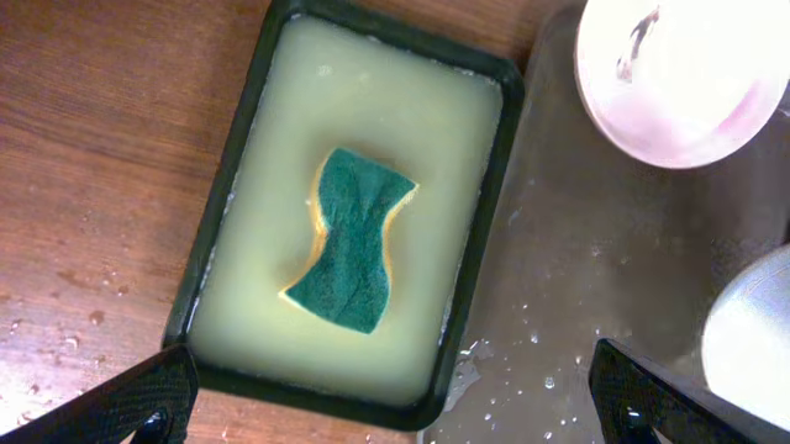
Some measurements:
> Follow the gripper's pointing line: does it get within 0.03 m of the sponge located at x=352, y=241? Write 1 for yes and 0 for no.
0
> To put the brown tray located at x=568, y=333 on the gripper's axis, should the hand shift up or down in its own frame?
down
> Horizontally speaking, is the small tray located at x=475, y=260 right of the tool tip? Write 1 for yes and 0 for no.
1
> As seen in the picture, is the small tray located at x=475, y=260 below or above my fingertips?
above
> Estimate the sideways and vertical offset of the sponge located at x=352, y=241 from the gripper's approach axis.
left by 0.032 m and down by 0.070 m
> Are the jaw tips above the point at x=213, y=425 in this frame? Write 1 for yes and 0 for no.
1
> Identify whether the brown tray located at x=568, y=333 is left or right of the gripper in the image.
right
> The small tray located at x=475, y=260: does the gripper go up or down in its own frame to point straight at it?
down
